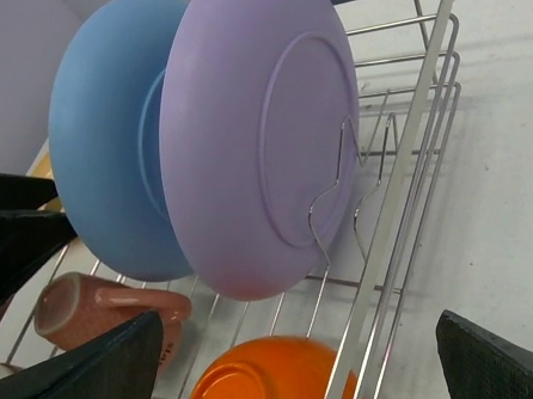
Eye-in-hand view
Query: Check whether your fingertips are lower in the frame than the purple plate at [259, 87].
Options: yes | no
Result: yes
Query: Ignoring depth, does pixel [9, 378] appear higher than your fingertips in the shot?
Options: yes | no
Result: no
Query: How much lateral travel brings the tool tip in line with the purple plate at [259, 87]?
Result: left: 1.7 centimetres
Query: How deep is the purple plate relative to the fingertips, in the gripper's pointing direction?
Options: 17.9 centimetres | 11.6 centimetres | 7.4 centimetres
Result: 11.6 centimetres
